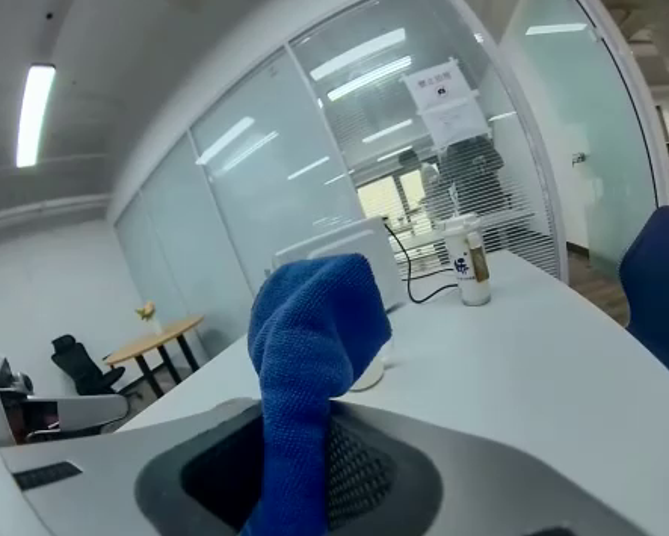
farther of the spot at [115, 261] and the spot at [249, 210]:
the spot at [115, 261]
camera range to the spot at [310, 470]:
6 centimetres
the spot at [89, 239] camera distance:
214 centimetres
